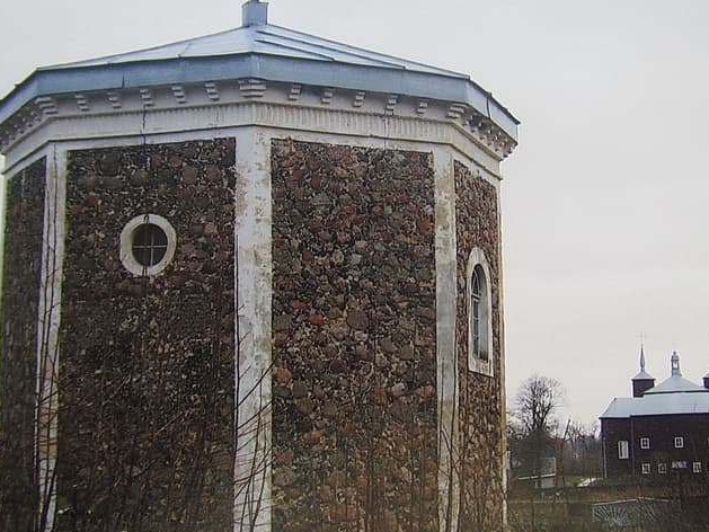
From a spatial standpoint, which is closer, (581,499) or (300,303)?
(581,499)

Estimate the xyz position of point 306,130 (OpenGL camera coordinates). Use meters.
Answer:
(-0.55, 1.54, -13.96)

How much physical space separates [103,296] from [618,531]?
6.78 meters

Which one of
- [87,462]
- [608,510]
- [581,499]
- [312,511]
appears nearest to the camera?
[87,462]

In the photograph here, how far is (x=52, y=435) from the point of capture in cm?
1353

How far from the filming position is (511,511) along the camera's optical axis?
11397mm

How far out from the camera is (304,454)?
44.0ft

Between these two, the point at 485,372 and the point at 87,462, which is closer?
the point at 87,462

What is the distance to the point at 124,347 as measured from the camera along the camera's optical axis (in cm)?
1389

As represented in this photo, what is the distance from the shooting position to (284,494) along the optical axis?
525 inches

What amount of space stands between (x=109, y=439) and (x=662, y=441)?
56.7m

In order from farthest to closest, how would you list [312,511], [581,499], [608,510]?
1. [608,510]
2. [312,511]
3. [581,499]

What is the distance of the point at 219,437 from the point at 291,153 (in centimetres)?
326

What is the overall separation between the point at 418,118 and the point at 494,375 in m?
3.48

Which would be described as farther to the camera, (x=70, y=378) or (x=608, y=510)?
(x=608, y=510)

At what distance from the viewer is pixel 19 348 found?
48.9 ft

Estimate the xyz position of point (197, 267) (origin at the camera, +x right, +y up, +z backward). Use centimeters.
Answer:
(-174, -2, -1377)

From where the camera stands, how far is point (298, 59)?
13906 millimetres

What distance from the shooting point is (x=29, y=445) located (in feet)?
22.5

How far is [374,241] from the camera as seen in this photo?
14.0m

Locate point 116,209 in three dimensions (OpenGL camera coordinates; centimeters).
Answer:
(-271, 65, -1412)

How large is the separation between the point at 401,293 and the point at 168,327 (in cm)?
264

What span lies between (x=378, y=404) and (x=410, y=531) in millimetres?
5624
